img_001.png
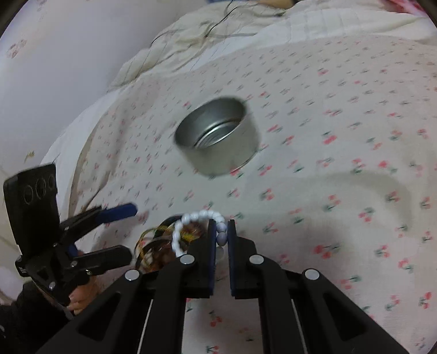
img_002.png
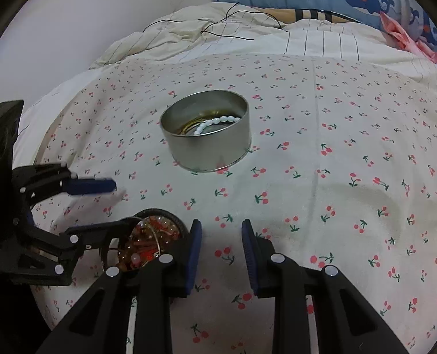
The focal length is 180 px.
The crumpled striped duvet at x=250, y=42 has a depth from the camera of 43.4 centimeters.
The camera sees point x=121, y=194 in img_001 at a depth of 31.1 centimeters.
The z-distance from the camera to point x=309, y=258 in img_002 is 10.9 centimeters.
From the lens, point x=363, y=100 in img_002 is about 18.7 centimeters away.
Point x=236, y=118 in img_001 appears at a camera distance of 23.9 centimeters.
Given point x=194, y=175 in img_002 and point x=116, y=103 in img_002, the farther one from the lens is point x=116, y=103 in img_002.
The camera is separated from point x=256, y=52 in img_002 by 40.4 centimeters.
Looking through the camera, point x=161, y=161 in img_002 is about 21.1 centimeters away.
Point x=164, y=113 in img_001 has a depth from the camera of 37.8 centimeters.
